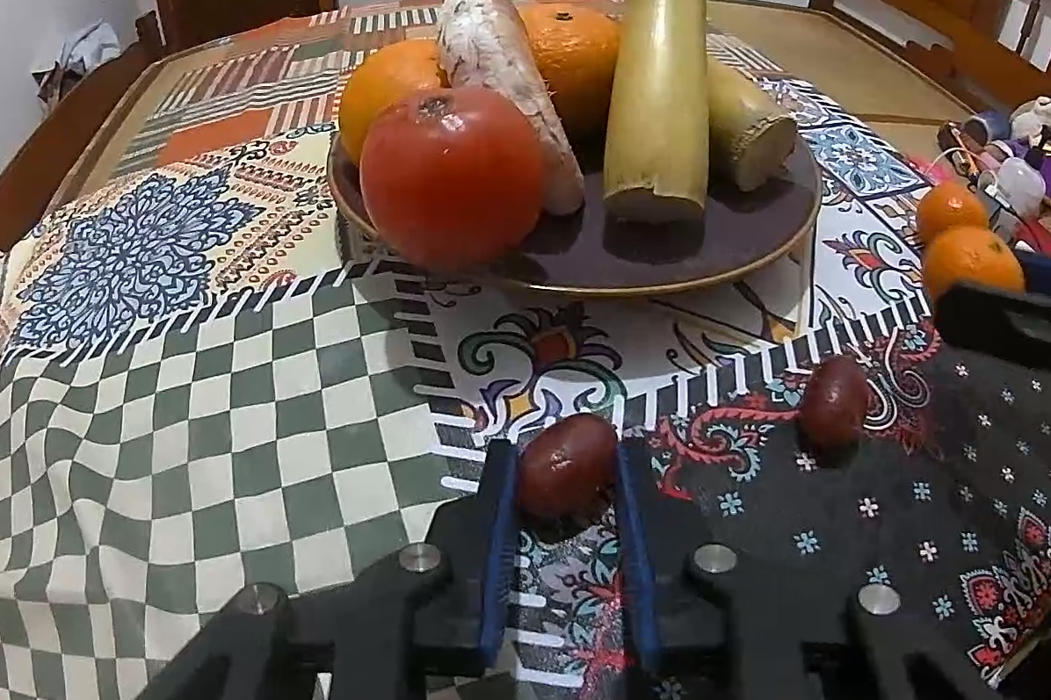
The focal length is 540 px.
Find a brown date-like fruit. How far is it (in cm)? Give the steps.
Pixel: (570, 459)
Endpoints: (563, 518), (570, 417)
Apparent size = sqrt((570 - 563)^2 + (518 - 417)^2) = 101 px
Actual size ≈ 2.3 cm
Distance from the camera = focal length * actual size / apparent size = 540 * 2.3 / 101 = 12.3 cm
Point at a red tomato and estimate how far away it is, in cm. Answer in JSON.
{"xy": [448, 166], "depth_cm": 11.5}
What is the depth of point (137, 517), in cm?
10.5
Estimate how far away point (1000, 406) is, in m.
0.15
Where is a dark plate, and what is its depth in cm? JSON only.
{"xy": [585, 254], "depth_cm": 17.0}
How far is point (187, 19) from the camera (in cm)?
180.5
